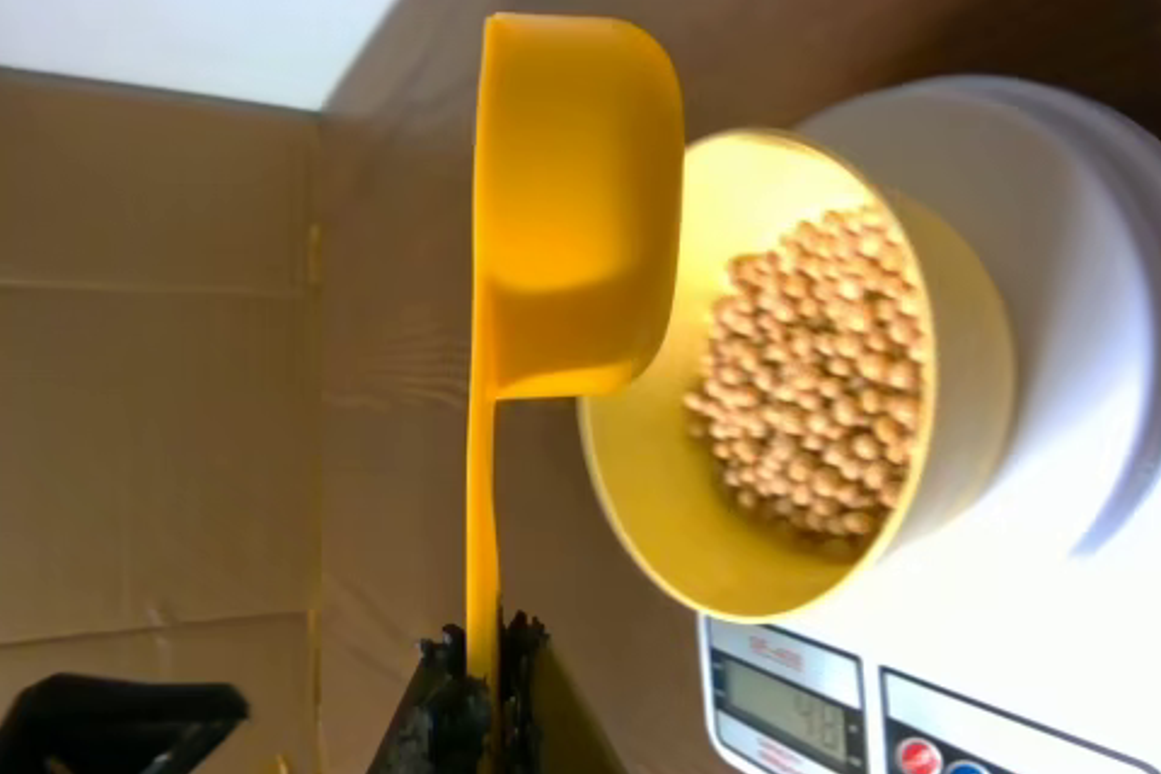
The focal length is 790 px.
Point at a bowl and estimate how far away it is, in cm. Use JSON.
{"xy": [770, 182], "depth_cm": 19.6}
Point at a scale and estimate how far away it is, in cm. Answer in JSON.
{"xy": [985, 707], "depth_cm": 19.5}
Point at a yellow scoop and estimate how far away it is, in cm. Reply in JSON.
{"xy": [581, 131], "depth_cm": 10.8}
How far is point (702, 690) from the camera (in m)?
0.32
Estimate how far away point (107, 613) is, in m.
0.87
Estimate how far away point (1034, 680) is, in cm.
18.3
